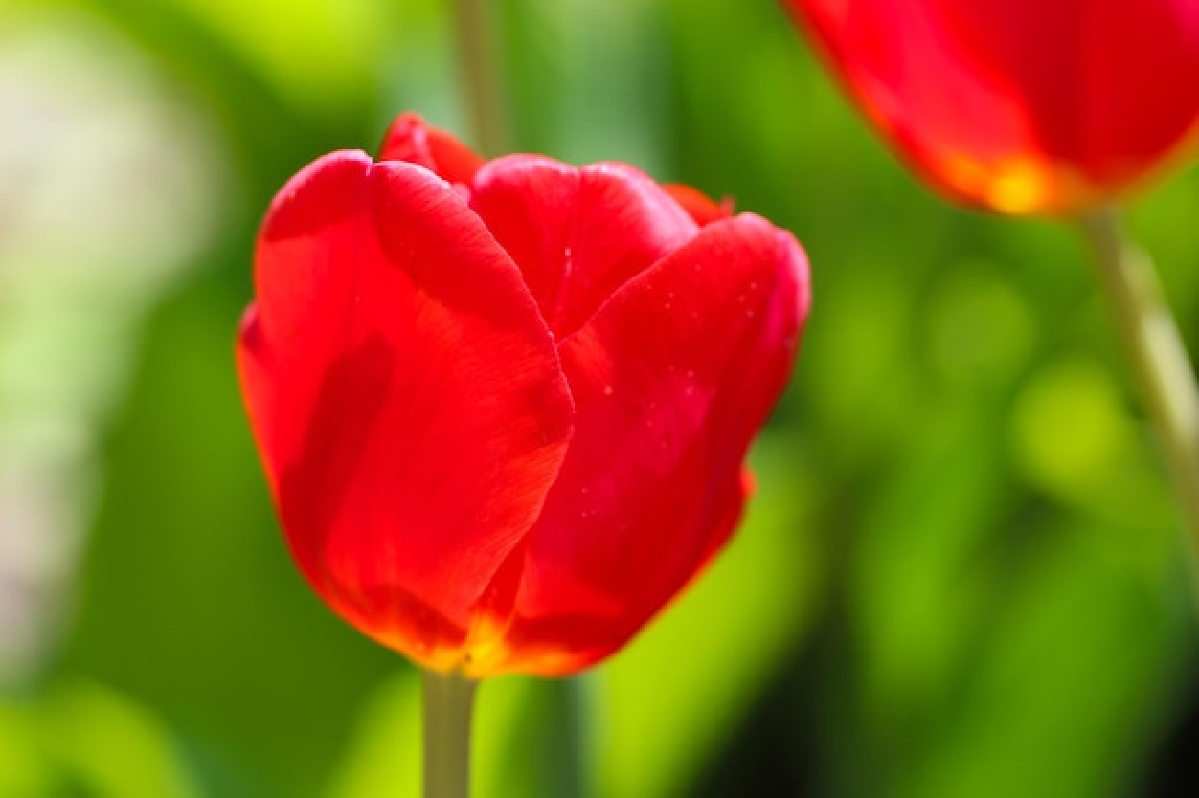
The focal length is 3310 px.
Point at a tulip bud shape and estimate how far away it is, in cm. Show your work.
Position in the image: (510, 395)
Edge pixels: (249, 410), (786, 376)
Size in the image = sqrt((786 - 249)**2 + (410 - 376)**2) = 538 px
True size ~ 5.8 cm
Distance = focal length * true size / size in the image = 3310 * 5.8 / 538 = 35.7 cm
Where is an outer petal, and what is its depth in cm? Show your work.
Position in the image: (399, 399)
Edge pixels: (357, 154), (441, 666)
Size in the image = sqrt((441 - 357)**2 + (666 - 154)**2) = 519 px
True size ~ 5.6 cm
Distance = focal length * true size / size in the image = 3310 * 5.6 / 519 = 35.7 cm
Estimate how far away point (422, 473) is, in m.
0.355
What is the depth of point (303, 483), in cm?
36.3
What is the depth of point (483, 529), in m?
0.357
